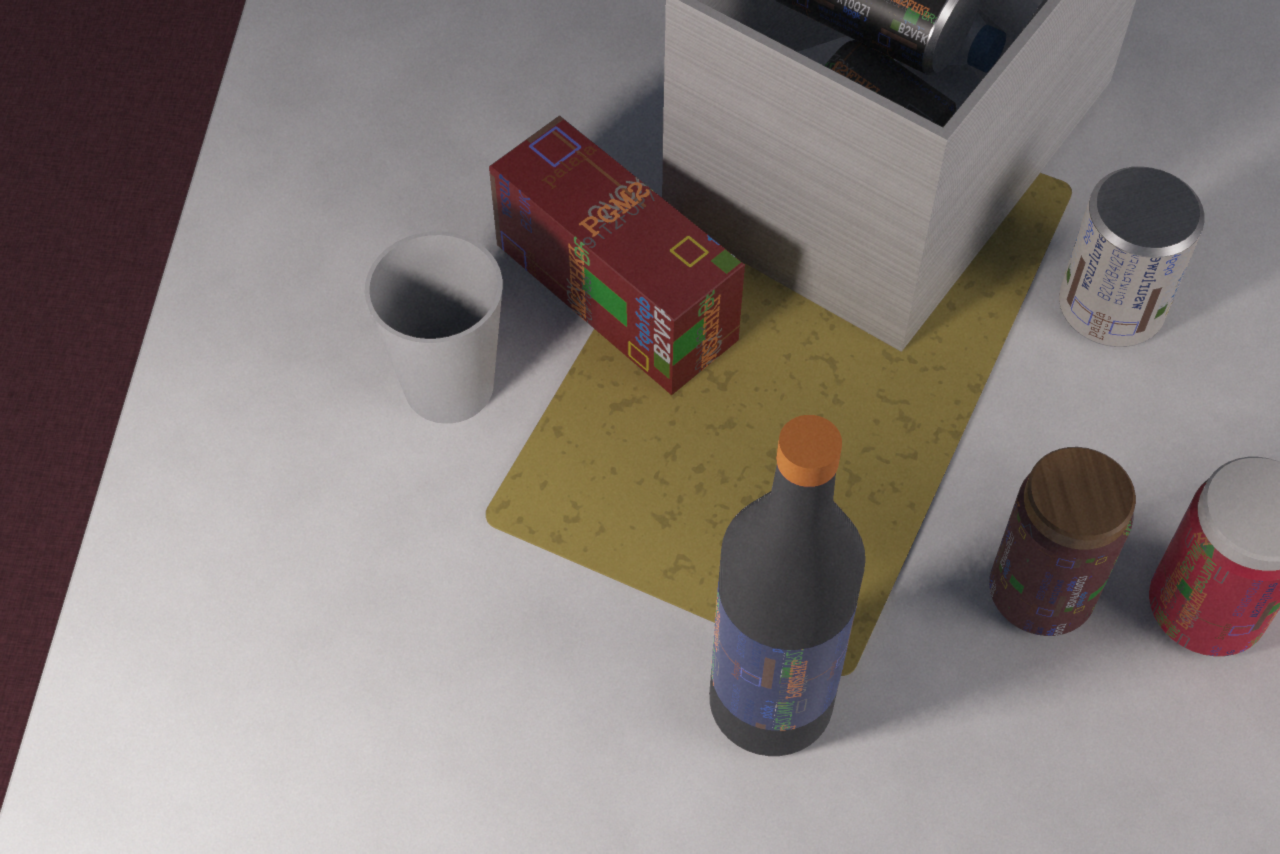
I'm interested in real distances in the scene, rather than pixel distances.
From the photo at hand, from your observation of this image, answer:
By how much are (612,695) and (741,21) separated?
45.9cm

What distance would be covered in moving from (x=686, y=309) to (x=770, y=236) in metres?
0.117

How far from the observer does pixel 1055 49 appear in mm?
1209

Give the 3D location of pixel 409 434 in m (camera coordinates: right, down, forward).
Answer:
(-0.153, 0.005, 1.251)

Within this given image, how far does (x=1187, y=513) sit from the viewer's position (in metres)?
1.104

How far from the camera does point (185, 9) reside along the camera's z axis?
7.847 ft

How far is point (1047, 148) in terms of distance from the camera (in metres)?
1.344

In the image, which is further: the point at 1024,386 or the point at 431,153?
the point at 431,153

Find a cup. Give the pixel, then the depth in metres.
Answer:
(436,306), 1.247 metres

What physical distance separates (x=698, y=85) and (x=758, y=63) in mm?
64

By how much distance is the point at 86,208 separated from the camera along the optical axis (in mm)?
2223

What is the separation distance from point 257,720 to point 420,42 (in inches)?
21.95

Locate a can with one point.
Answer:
[1130, 255]

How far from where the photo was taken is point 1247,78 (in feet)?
4.651

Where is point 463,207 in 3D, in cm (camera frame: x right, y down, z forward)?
(-12.7, -15.7, 135.1)

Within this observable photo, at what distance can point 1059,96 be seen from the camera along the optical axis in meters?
1.290

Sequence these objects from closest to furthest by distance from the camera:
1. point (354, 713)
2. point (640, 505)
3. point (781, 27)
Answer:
1. point (354, 713)
2. point (640, 505)
3. point (781, 27)

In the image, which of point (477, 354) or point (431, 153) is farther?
point (431, 153)

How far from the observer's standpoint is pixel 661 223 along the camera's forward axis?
4.035 feet
